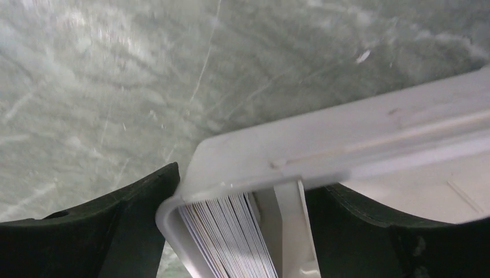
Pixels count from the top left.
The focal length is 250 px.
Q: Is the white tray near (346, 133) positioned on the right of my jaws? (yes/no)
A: Yes.
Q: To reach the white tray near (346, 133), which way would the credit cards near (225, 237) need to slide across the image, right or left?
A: right
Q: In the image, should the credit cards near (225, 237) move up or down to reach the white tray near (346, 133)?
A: up
